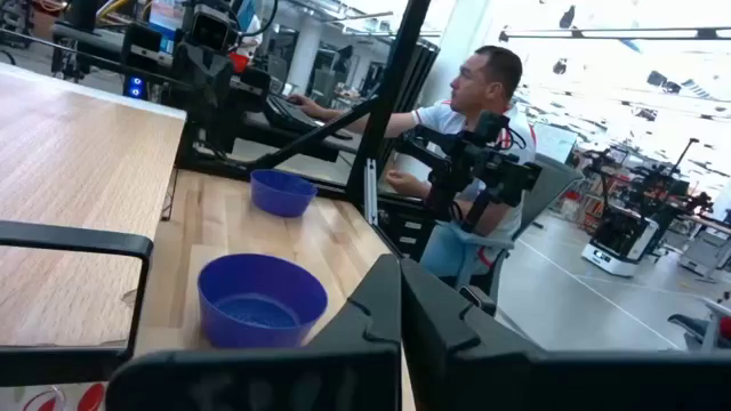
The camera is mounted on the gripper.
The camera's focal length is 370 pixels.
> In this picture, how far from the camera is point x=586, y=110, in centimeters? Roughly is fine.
349 cm
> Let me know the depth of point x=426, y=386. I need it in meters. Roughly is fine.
0.08 m
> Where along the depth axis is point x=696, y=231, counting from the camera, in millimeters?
3297 mm
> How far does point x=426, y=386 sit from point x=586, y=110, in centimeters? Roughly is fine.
410 cm
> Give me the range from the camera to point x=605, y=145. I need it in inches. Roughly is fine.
136 in
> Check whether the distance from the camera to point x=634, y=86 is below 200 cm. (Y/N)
N
